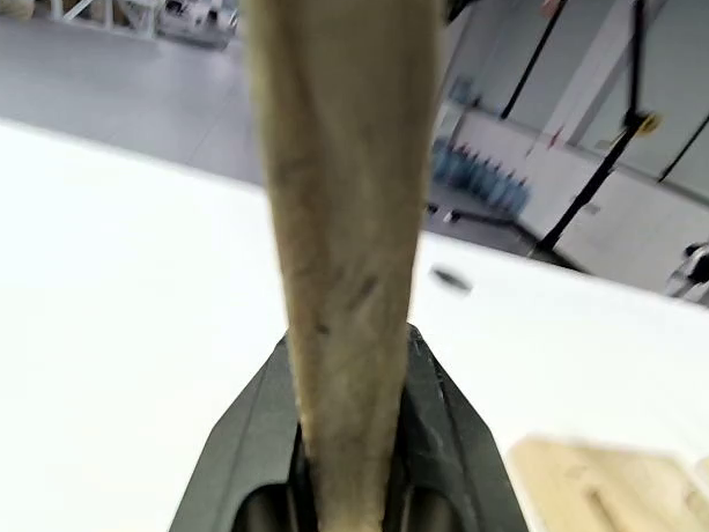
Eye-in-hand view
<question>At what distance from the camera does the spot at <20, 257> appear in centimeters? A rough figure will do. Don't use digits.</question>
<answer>Twenty-five centimetres</answer>
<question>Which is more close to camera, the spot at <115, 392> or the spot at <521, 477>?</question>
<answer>The spot at <115, 392></answer>
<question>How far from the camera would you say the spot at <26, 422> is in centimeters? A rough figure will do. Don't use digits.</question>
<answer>Sixteen centimetres</answer>
